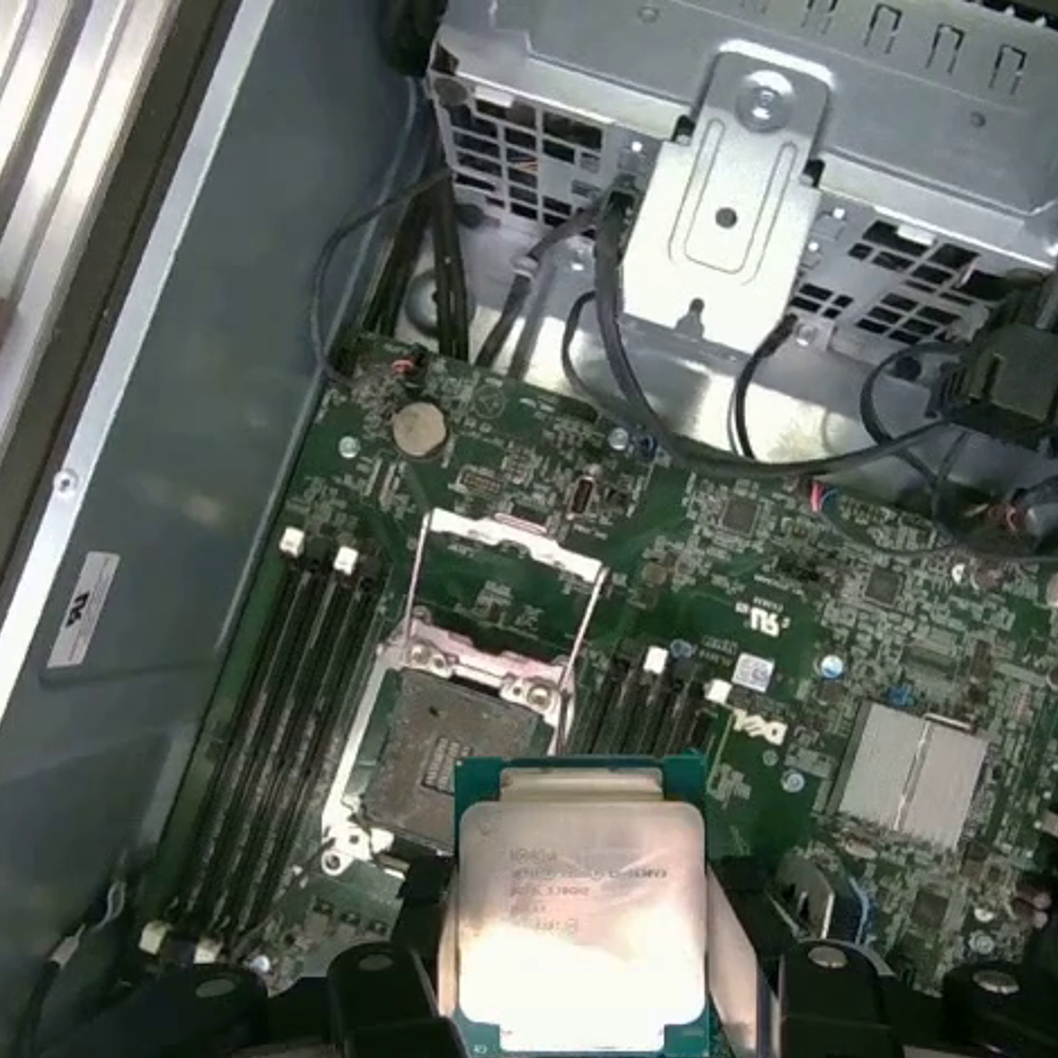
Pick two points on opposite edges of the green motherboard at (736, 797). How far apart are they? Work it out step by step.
Real size ≈ 29.9 cm
Endpoints: (238, 628), (1017, 892)
Size in pixels = √((1017 - 238)² + (892 - 628)²) = 823 px
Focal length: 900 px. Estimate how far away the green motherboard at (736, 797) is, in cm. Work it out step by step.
Distance from the camera = focal length · real size / size in pixels = 900 · 29.9 / 823 = 32.7 cm
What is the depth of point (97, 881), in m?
0.296
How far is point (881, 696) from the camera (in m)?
0.325
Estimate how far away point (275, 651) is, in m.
0.328
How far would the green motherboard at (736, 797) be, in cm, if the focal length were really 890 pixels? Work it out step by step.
Distance from the camera = focal length · real size / size in pixels = 890 · 29.9 / 823 = 32.3 cm
